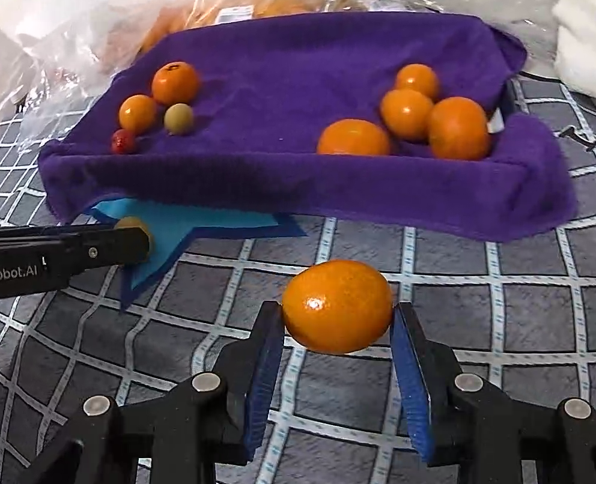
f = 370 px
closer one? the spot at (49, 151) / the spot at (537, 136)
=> Going with the spot at (537, 136).
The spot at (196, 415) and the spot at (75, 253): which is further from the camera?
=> The spot at (75, 253), by depth.
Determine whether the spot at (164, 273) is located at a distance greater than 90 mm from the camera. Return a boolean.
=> true
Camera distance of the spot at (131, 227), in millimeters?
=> Estimated at 188 mm.
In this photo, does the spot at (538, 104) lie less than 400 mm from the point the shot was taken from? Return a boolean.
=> true
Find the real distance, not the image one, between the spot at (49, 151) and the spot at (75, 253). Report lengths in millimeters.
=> Best guess: 152 mm.
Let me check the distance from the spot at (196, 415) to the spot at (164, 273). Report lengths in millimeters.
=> About 141 mm apart.
